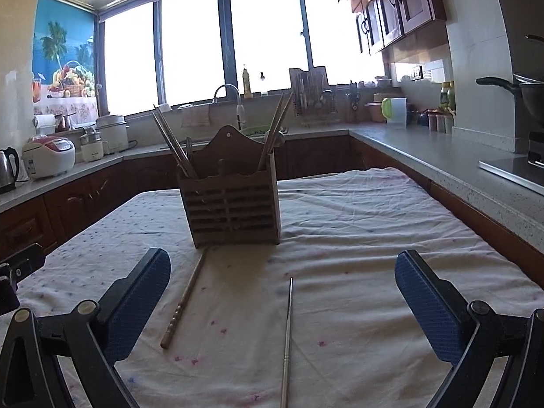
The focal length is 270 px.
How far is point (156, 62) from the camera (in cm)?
209.3
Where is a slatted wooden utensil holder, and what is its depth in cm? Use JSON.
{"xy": [232, 206], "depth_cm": 39.5}
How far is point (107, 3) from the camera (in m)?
1.88
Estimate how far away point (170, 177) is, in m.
1.55
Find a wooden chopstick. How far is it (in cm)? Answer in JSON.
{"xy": [169, 334], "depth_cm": 21.7}
